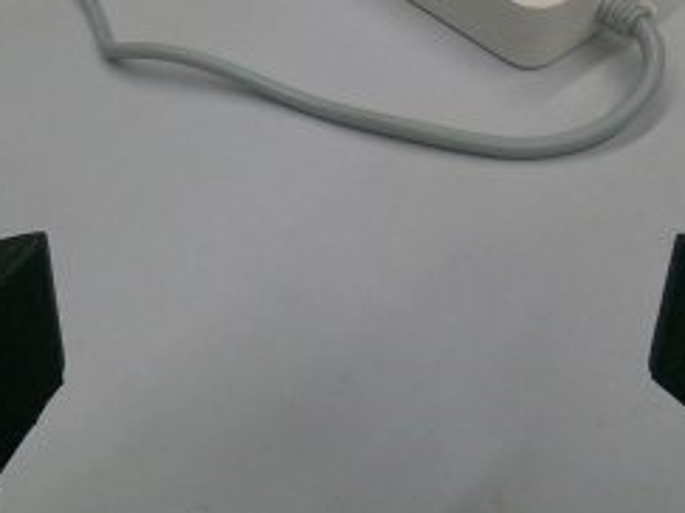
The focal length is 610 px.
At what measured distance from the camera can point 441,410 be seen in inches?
6.81

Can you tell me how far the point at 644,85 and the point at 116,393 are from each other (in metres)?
0.203

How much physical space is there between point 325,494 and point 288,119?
5.68 inches

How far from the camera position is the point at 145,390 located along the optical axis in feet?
0.614

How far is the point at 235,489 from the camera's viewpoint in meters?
0.168

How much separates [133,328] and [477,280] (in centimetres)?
11.3

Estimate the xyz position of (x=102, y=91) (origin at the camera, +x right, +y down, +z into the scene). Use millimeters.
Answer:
(-109, -75, 271)

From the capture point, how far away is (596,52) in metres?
0.244

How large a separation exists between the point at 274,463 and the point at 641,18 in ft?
0.655

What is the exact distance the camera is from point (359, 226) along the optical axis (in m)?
0.211

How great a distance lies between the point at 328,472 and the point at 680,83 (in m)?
0.185

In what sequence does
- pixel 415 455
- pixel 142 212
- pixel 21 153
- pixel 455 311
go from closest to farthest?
pixel 415 455, pixel 455 311, pixel 142 212, pixel 21 153

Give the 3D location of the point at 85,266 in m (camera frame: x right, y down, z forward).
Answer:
(-0.093, 0.004, 0.217)

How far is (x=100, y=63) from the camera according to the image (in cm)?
28.2

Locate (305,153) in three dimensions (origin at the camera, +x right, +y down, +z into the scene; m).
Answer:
(-0.014, -0.039, 0.233)

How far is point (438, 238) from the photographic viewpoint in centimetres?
20.4

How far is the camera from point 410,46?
0.261 metres

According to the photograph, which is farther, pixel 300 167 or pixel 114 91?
pixel 114 91

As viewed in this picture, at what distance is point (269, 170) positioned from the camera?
0.231 m

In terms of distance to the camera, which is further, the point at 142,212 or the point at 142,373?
the point at 142,212

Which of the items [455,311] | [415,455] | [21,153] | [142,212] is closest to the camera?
[415,455]

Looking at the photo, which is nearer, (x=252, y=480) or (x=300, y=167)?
(x=252, y=480)

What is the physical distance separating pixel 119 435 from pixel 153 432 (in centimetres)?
1.1
